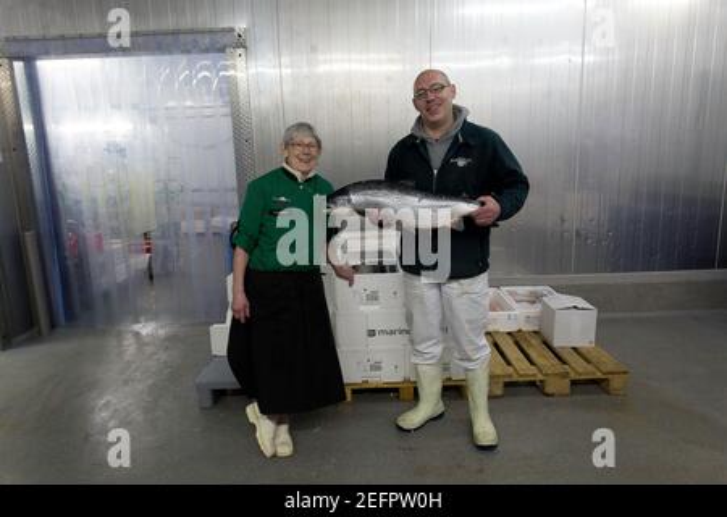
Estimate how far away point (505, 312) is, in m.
3.520
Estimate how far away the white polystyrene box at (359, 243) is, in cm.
289.3
